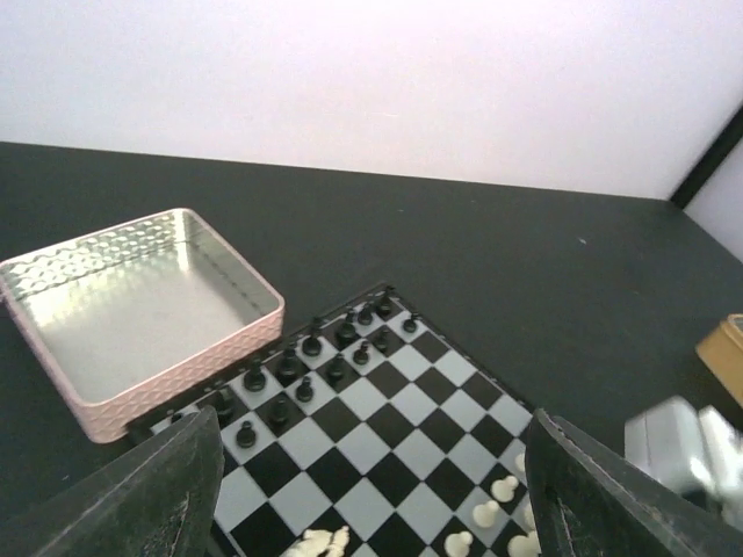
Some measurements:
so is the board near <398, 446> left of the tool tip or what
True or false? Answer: False.
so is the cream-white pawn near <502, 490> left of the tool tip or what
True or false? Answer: False.
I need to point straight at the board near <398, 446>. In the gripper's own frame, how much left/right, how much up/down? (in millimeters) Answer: The in-plane displacement from the gripper axis to the board near <398, 446> amounts to 17 millimeters to the right and 202 millimeters down.
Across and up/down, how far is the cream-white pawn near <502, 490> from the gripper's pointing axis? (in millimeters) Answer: The gripper should go 96 millimeters to the right and 224 millimeters down.
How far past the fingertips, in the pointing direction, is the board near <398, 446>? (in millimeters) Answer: The board near <398, 446>: 198 millimeters.
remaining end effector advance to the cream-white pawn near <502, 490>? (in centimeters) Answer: 17.4 centimeters along the approach axis.
